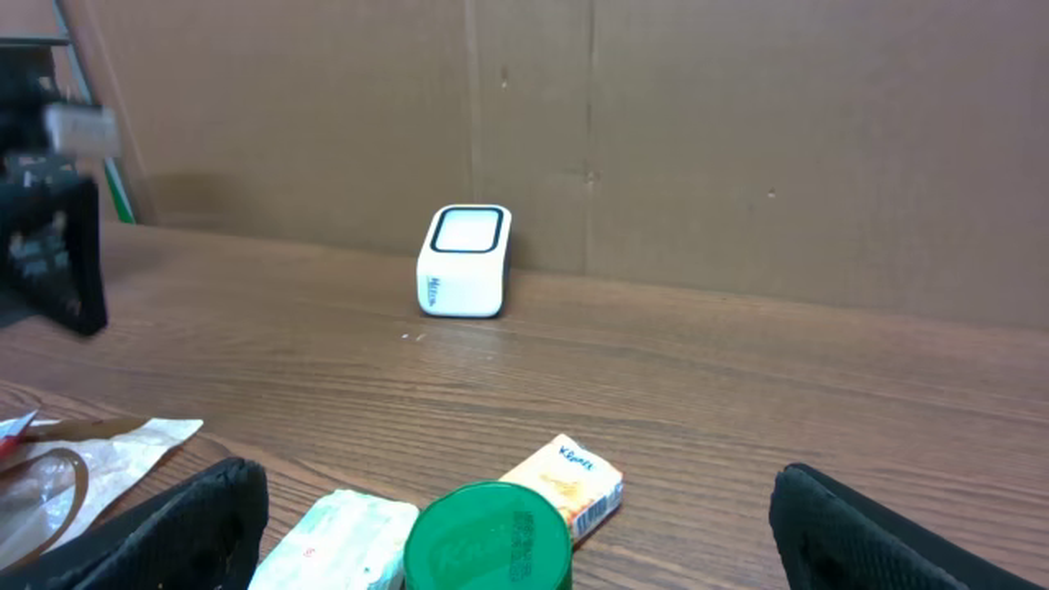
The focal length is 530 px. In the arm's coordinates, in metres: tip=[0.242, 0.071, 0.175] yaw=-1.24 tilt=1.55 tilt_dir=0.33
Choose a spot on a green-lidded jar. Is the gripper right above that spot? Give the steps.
Green-lidded jar: pixel (489, 543)
Where the gripper would land: below the picture
Gap right in the picture ≈ -0.014 m
Gap up in the picture ≈ 0.073 m
Picture right, in the arm's axes = (cos(yaw), sin(yaw)) = (cos(-1.24), sin(-1.24)) = (0.325, -0.946)
Picture up, in the arm's axes = (-sin(yaw), cos(yaw)) = (0.946, 0.325)
Move = gap right * picture right + gap up * picture up = -0.014 * (0.325, -0.946) + 0.073 * (0.946, 0.325) = (0.065, 0.037) m
New position = tip + move = (0.242, 0.071) + (0.065, 0.037) = (0.307, 0.108) m
Length of the move = sqrt(0.065^2 + 0.037^2) = 0.075 m
Lined up (within 0.02 m)? 0.075 >= 0.02, so no
